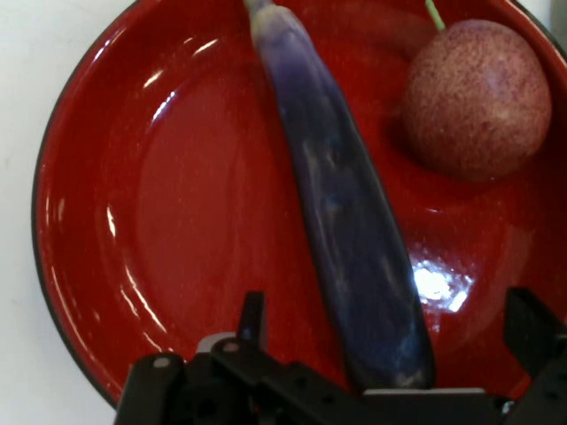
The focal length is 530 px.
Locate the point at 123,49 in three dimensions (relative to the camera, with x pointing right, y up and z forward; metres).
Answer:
(-0.077, 0.078, 0.259)

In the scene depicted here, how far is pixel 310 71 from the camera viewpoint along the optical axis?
23.6cm

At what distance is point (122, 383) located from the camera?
8.54 inches

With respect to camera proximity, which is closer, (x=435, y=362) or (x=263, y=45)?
(x=435, y=362)

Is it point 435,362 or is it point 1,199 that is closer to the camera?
point 435,362

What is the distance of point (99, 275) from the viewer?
0.247 meters

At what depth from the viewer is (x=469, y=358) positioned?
0.223m

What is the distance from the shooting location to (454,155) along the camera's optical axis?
0.713ft

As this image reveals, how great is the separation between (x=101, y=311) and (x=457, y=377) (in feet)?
0.503

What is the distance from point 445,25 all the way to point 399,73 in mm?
30

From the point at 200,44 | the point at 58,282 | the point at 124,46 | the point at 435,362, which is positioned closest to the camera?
the point at 435,362

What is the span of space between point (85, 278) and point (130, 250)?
0.086ft

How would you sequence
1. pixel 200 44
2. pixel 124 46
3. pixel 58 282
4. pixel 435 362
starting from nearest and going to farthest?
pixel 435 362
pixel 58 282
pixel 124 46
pixel 200 44

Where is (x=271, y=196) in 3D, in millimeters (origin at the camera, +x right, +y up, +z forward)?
(-6, 8, 262)

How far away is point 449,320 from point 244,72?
0.520ft

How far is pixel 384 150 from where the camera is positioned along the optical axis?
26.1 cm

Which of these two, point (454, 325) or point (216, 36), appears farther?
point (216, 36)

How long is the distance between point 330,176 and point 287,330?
2.91 inches

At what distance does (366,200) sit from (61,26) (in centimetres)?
20.9

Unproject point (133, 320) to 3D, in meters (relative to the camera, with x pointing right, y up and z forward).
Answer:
(-0.068, -0.049, 0.245)

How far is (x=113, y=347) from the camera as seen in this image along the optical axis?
0.751 feet

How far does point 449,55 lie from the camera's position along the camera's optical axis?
212 mm

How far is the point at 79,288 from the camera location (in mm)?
235
